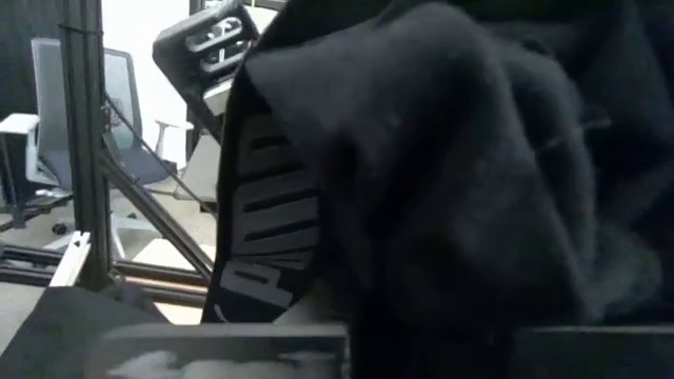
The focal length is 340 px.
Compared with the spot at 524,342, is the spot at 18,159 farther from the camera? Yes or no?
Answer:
Yes.
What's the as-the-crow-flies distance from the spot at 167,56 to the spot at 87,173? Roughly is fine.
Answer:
Estimated: 436 mm.
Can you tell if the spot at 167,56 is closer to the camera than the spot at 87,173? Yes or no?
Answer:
Yes.
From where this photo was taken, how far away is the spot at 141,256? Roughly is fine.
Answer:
Roughly 652 mm from the viewpoint.
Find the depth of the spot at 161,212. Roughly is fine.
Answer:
507 mm.
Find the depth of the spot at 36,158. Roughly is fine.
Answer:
Close to 1650 mm.
